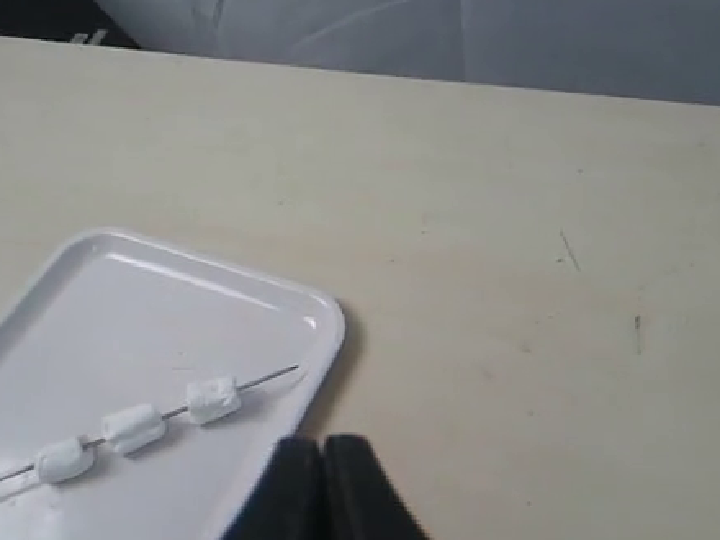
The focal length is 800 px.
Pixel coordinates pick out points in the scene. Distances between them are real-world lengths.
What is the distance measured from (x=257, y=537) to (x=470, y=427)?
1.060 ft

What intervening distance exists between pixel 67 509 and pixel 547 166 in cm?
33.8

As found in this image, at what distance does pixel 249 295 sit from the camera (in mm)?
462

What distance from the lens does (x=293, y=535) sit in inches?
3.43

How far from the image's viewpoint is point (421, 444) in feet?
1.299

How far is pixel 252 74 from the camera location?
60.7 centimetres

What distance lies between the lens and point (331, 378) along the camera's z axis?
0.425 m

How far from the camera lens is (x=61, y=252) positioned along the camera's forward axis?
0.491 metres

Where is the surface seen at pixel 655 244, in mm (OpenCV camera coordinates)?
(164, -14, 459)

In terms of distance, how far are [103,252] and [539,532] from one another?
0.304 meters

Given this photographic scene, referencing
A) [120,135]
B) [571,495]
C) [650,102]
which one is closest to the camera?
[571,495]

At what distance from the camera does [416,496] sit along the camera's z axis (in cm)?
37.9

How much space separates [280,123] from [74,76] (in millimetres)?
189

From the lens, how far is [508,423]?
1.306ft

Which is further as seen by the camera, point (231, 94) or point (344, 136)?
point (231, 94)

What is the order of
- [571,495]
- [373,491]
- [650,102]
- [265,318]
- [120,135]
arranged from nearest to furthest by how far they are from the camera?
1. [373,491]
2. [571,495]
3. [265,318]
4. [650,102]
5. [120,135]

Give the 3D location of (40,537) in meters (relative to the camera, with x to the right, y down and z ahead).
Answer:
(-0.153, 0.128, 0.381)

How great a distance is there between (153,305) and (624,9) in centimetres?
41.7

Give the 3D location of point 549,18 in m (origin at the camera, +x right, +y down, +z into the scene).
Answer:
(0.150, -0.200, 0.655)

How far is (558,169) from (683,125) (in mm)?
85

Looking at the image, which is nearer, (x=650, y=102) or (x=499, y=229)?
(x=499, y=229)

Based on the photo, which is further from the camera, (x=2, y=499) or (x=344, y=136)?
(x=344, y=136)

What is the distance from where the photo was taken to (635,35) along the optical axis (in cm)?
63.7
